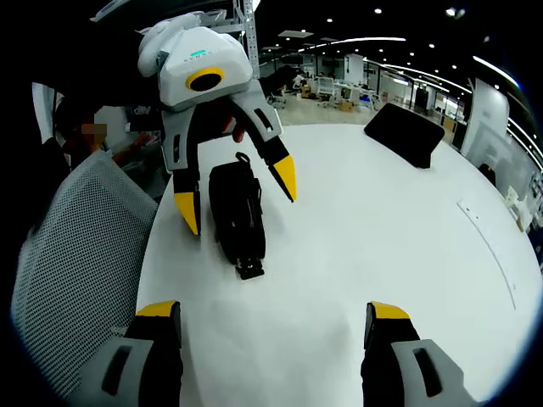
foreground pick, point (253, 136) vs point (247, 91): point (247, 91)
foreground pick, point (196, 192) vs point (357, 231): point (196, 192)
foreground pick, point (387, 198) vs point (369, 167): point (387, 198)
depth at point (372, 103): 125.6 inches
point (372, 103) to point (369, 167) dist: 173.7 inches
d(point (247, 91), point (196, 192)): 4.4 inches
